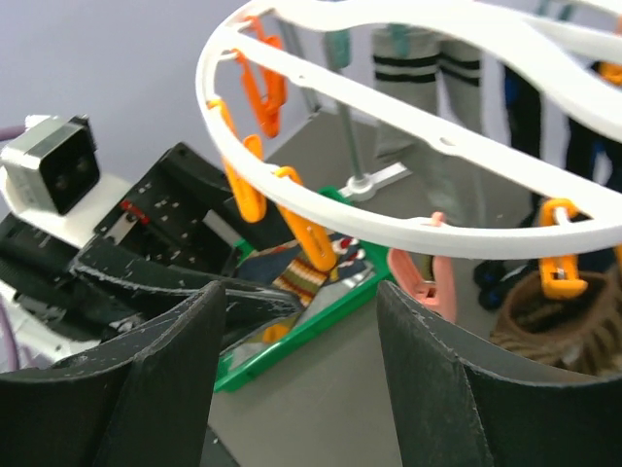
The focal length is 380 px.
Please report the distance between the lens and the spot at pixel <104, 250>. ~20.2cm
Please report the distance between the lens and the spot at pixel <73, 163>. ~21.5cm
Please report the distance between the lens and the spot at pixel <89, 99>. ~70.9cm
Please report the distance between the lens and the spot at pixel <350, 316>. ~63.5cm
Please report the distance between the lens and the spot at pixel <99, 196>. ~23.5cm
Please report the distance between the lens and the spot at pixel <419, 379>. ~9.3cm
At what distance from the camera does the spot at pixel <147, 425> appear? ~7.4cm
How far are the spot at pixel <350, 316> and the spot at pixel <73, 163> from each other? ~49.7cm
